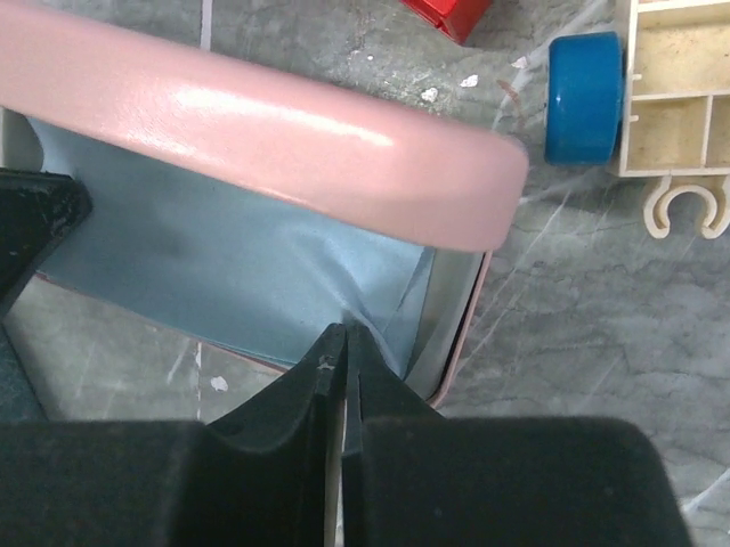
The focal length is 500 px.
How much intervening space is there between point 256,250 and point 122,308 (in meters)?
0.060

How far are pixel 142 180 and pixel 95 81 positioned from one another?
102 mm

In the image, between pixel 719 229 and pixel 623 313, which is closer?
pixel 719 229

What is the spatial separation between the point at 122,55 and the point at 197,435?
0.169 ft

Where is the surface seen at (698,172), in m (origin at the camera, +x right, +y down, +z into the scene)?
(0.067, -0.020, 0.099)

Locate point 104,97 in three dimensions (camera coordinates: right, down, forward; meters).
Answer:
(-0.034, -0.023, 0.063)

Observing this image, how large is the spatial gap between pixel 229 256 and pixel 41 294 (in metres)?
0.093

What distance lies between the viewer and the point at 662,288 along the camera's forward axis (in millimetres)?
129

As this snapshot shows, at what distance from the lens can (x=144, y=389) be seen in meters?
0.190

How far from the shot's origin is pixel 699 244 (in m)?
0.123

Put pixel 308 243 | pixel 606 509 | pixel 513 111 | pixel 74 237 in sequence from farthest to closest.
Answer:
1. pixel 74 237
2. pixel 308 243
3. pixel 513 111
4. pixel 606 509

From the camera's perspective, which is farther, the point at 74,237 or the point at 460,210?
the point at 74,237

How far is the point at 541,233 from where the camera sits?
0.438ft

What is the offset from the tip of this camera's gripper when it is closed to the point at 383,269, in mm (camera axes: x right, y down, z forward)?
(11, -19, -6)

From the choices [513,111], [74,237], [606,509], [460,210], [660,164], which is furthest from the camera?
[74,237]

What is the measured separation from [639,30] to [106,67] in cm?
10.1

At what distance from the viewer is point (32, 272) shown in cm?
15.1

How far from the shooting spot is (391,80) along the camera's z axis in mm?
135

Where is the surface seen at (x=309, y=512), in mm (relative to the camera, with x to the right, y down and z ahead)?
(-8, 33, 69)

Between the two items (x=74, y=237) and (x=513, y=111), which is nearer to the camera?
(x=513, y=111)

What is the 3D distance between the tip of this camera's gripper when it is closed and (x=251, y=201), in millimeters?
49

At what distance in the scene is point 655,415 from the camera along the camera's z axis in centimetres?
13.7

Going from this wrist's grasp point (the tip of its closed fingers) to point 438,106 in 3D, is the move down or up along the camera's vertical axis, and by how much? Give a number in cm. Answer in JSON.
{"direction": "up", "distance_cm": 6.3}

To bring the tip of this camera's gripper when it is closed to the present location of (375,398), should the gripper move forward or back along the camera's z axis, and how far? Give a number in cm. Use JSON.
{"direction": "back", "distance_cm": 6.1}

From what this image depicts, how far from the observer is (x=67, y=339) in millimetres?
196

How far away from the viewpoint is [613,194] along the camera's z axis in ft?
0.414

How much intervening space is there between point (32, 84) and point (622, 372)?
5.75 inches
